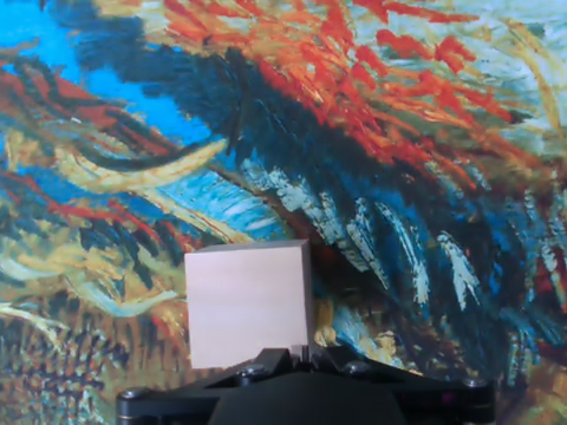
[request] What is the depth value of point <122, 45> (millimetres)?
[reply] 329 mm
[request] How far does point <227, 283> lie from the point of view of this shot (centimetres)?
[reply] 27.0 cm
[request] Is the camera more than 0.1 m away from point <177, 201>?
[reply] Yes
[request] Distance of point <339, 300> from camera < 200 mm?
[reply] No
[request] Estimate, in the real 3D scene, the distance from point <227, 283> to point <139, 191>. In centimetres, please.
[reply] 9.7 cm
